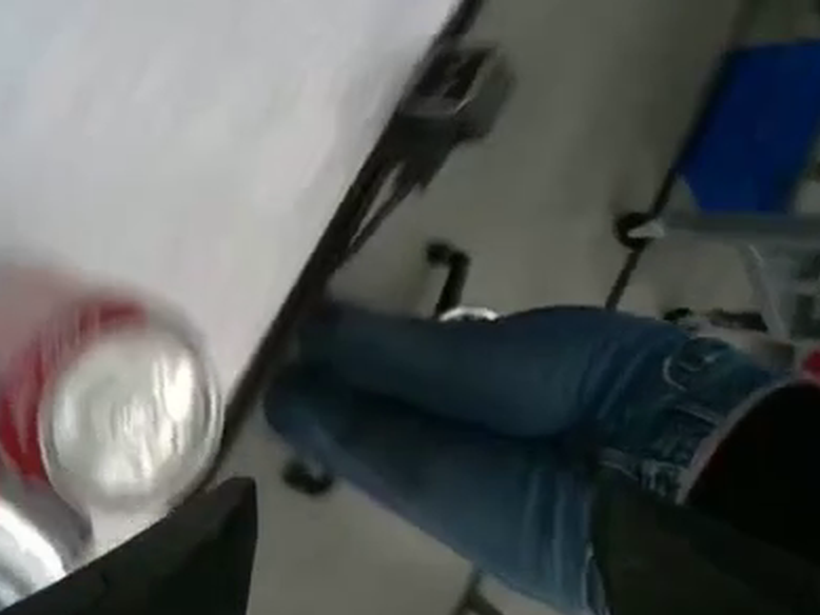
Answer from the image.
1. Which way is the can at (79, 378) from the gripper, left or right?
left
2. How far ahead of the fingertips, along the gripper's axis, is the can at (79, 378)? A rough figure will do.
7 centimetres
